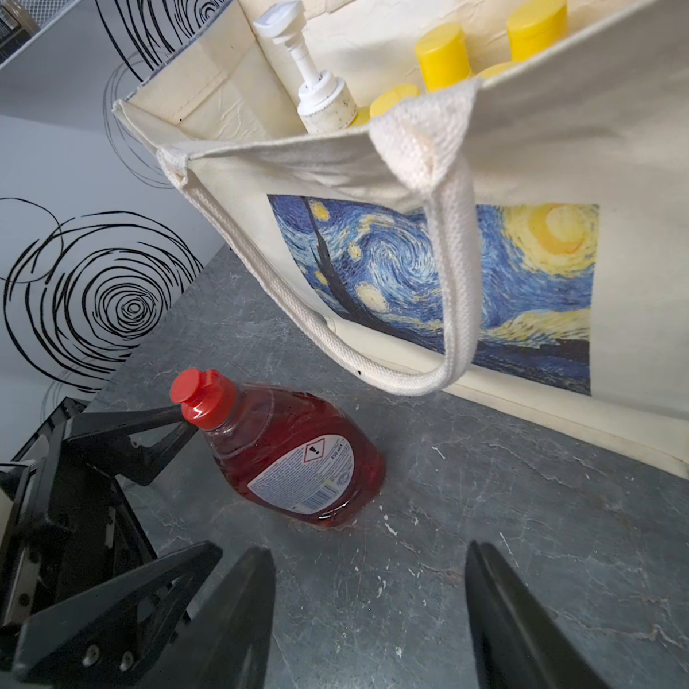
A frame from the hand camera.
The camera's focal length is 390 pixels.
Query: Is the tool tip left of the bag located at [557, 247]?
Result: yes
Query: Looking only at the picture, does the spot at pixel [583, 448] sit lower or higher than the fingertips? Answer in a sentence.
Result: The spot at pixel [583, 448] is higher in the picture.
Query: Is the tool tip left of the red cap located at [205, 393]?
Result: no
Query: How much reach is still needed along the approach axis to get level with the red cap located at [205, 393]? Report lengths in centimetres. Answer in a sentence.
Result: In the pointing direction, the distance still to close between the jaws and the red cap located at [205, 393] is 11.3 cm.
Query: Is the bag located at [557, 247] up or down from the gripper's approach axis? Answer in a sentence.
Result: In the end effector's frame, the vertical direction toward the bag located at [557, 247] is up.
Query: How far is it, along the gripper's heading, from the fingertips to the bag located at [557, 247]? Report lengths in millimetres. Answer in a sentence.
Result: The along-axis distance from the fingertips to the bag located at [557, 247] works out to 116 mm.
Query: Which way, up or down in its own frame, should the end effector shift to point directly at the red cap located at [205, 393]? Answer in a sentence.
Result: In the gripper's frame, pointing straight at the red cap located at [205, 393] requires the gripper to move down.
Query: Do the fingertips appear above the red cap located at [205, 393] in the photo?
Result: No.
